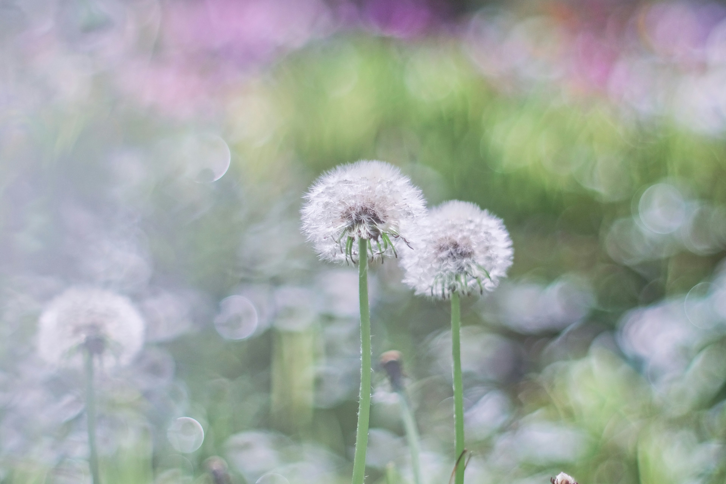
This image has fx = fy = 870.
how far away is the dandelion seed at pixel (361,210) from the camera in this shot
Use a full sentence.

The dandelion seed at pixel (361,210) has a depth from the camera of 31 cm.

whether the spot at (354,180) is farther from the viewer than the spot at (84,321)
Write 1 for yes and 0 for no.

0

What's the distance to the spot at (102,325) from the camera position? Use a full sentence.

The distance from the camera to the spot at (102,325) comes out to 36 cm.

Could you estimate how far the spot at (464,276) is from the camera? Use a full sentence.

The distance from the camera to the spot at (464,276) comes out to 32 cm.

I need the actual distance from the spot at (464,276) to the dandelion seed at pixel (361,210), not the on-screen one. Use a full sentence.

The spot at (464,276) and the dandelion seed at pixel (361,210) are 5 cm apart.

